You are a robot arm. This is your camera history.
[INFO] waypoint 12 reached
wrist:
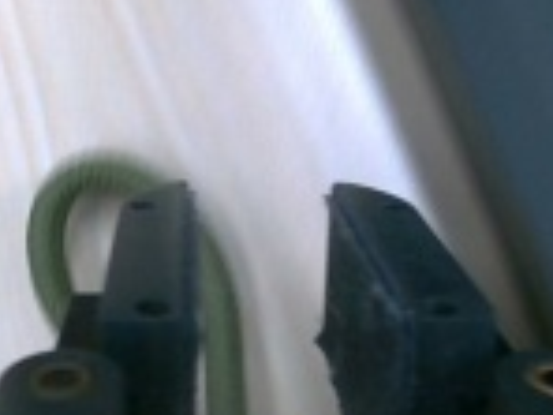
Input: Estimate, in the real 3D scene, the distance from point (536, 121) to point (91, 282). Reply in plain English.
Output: My estimate is 8.5 cm.
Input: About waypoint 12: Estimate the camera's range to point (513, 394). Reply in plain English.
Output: 6.9 cm, roughly.
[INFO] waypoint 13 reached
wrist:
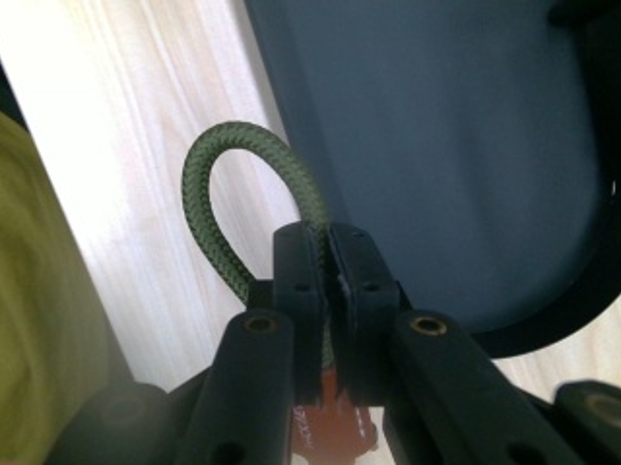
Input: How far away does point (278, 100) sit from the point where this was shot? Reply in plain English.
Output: Around 21.5 cm.
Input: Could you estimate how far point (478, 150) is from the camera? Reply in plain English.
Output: Its depth is about 22.0 cm.
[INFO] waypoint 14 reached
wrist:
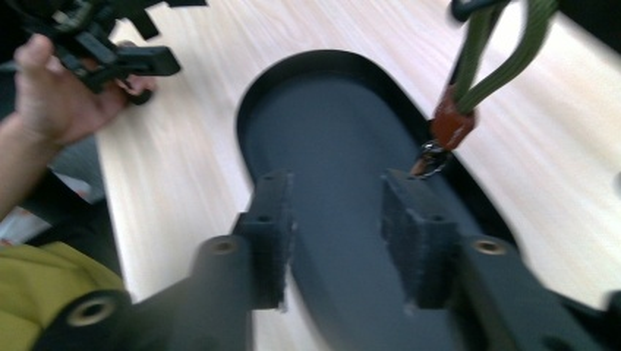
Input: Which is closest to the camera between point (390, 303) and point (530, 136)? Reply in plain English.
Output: Point (390, 303), I think.
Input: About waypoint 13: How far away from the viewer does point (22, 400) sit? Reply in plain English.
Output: Point (22, 400) sits about 27.0 cm away.
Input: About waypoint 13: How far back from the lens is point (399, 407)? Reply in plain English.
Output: Roughly 7.5 cm from the viewpoint.
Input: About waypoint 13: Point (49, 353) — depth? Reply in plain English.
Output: Looks like 26.8 cm.
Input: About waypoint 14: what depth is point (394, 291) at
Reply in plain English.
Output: Somewhere near 23.6 cm.
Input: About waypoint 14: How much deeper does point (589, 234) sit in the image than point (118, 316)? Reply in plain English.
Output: Just about 18.7 cm.
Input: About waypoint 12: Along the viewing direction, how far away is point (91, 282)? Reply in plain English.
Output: Its depth is about 15.0 cm.
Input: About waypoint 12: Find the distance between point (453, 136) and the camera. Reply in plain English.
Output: Point (453, 136) sits about 14.8 cm away.
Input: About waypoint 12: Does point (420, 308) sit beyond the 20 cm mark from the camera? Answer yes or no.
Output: No
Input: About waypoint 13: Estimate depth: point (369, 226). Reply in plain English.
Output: Around 22.6 cm.
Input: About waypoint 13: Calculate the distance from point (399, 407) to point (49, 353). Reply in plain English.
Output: Roughly 27.5 cm in a straight line.
